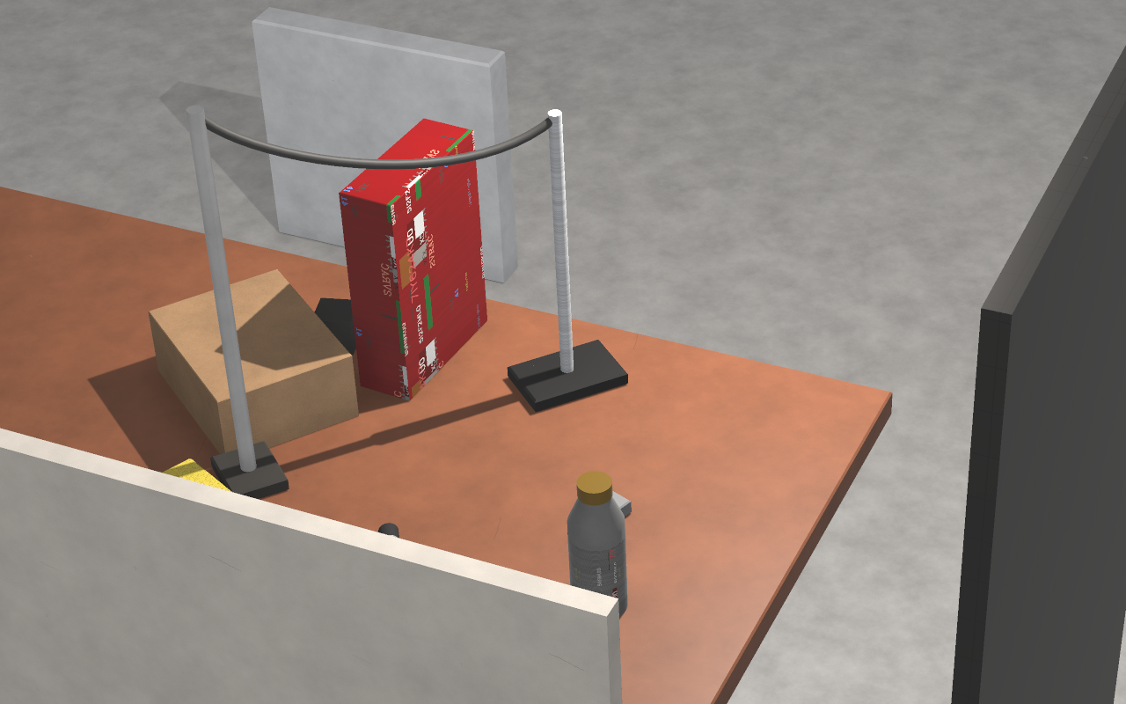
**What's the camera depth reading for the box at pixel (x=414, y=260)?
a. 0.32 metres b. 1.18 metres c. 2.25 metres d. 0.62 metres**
c

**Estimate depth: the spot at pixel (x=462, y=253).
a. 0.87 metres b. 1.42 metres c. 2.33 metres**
c

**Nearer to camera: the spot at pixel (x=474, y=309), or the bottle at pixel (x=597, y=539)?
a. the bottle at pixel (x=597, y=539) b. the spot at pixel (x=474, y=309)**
a

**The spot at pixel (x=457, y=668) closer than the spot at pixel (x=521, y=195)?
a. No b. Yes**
b

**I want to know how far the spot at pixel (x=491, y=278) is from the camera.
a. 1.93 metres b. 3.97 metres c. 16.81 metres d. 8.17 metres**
b

